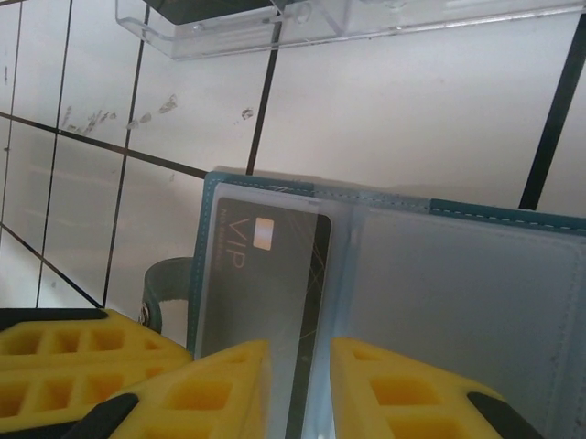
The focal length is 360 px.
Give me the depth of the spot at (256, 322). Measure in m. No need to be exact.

That's 0.13 m.

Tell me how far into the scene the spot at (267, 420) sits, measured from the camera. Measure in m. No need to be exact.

Close to 0.13 m.

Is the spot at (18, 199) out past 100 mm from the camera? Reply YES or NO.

YES.

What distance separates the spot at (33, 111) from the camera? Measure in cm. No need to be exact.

I'd say 29 cm.

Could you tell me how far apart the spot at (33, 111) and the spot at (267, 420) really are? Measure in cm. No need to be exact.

Roughly 31 cm.

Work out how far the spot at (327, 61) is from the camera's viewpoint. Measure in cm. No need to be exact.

Around 13 cm.

